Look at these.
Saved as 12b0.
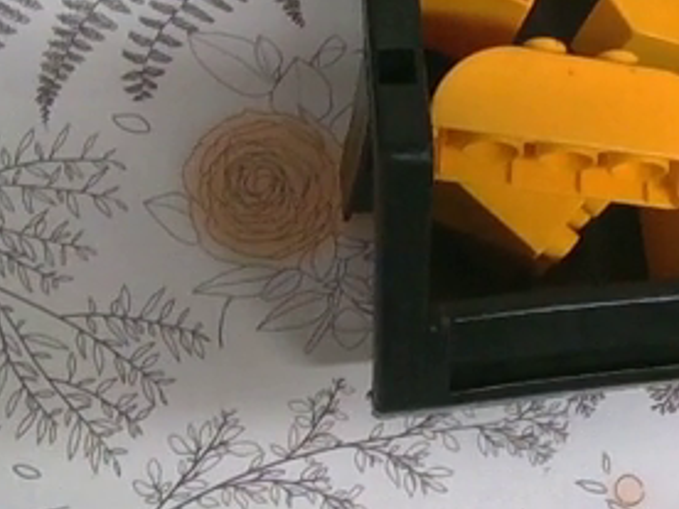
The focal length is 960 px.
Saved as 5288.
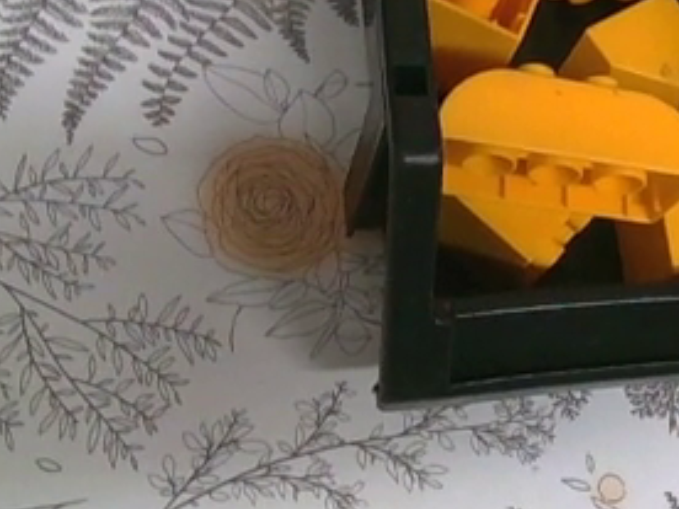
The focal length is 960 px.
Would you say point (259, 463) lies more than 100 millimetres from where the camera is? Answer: yep
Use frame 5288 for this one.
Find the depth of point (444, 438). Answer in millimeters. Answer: Around 247 millimetres.
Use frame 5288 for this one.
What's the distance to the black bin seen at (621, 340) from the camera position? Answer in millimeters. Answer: About 221 millimetres.
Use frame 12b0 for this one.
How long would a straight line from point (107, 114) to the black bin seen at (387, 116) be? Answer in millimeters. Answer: The distance is about 103 millimetres.
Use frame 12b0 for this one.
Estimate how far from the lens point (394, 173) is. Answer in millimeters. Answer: It's 166 millimetres away.
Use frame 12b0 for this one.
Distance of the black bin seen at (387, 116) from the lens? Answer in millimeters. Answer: I'd say 166 millimetres.
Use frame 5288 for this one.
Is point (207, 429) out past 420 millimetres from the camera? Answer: nope
